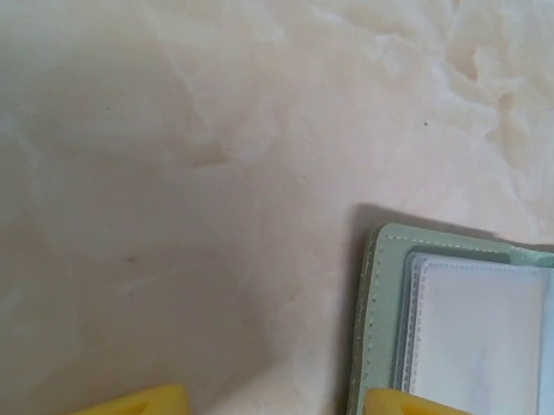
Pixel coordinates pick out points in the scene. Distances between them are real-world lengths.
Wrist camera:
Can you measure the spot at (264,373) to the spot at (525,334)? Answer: roughly 9.3 centimeters
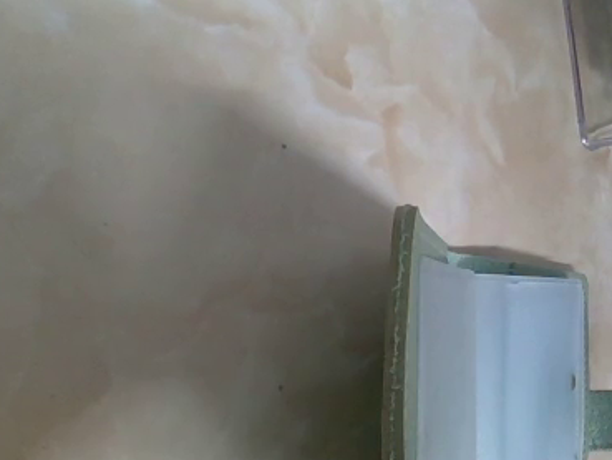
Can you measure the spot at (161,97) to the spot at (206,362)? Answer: roughly 4.7 centimeters
